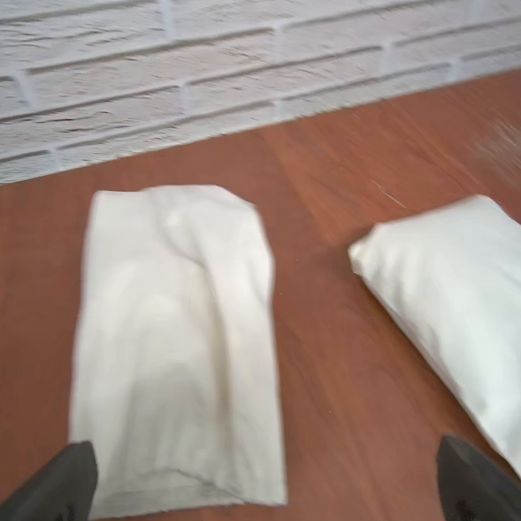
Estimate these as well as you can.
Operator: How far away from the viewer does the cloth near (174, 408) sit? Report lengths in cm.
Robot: 23.7 cm.
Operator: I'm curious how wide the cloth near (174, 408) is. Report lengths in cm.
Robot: Around 14.0 cm across.
